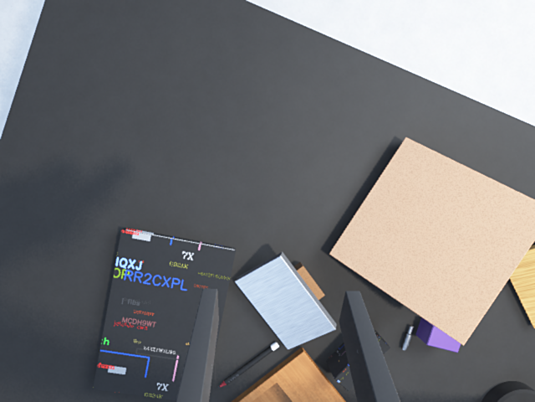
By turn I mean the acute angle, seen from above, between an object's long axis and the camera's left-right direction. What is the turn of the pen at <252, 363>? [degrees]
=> 36
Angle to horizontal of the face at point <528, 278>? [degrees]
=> 34
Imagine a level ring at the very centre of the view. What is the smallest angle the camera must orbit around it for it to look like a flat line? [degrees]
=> 82
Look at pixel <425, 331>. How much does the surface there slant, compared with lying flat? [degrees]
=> 90
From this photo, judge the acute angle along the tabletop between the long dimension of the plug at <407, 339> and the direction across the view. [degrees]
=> 73
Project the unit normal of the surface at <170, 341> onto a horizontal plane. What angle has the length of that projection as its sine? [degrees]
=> 0
